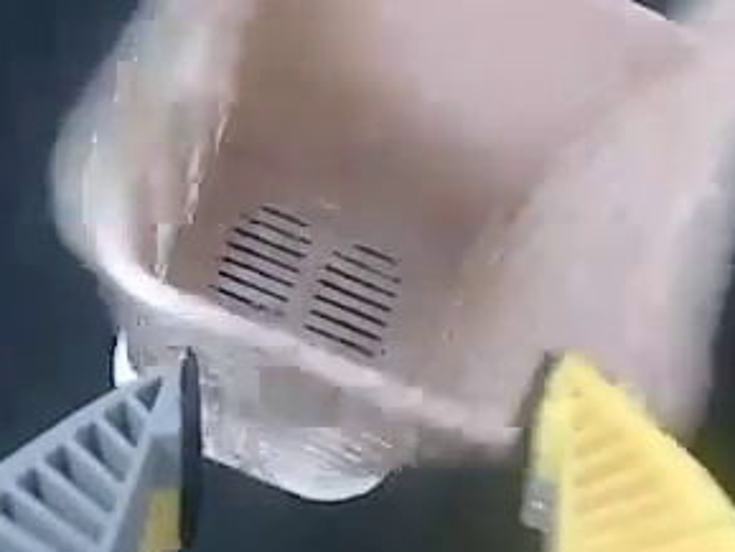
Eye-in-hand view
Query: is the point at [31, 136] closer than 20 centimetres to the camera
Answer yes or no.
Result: No.
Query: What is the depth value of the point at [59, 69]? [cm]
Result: About 29.7 centimetres.
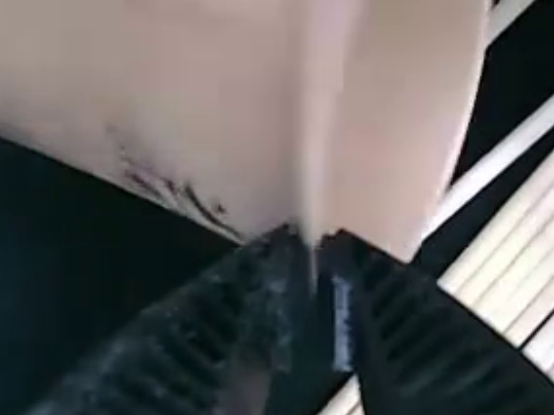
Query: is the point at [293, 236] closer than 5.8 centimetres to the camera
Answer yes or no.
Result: No.
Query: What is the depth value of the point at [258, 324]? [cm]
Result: About 11.9 centimetres.
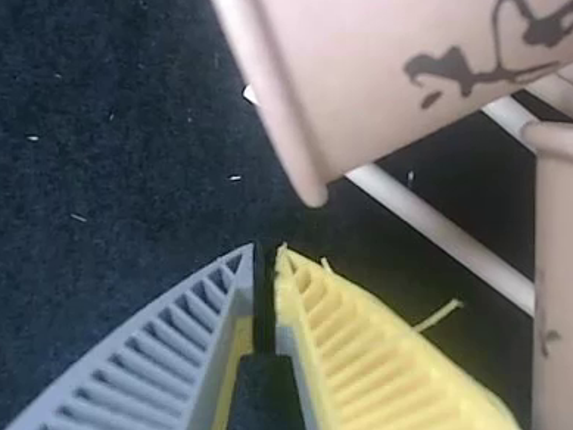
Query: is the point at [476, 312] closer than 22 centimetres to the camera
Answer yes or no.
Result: Yes.
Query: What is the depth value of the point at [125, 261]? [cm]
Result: About 14.9 centimetres.
